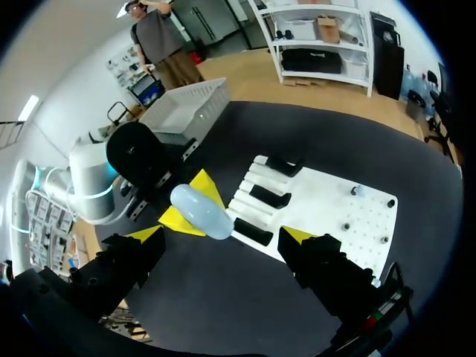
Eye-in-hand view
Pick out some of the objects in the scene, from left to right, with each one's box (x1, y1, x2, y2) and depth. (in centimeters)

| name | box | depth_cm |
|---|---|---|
| white plastic basket | [140, 78, 230, 144] | 55.8 |
| black plastic holder | [234, 218, 273, 246] | 20.9 |
| white metal shelf | [281, 71, 369, 88] | 113.3 |
| black case | [282, 48, 342, 74] | 130.2 |

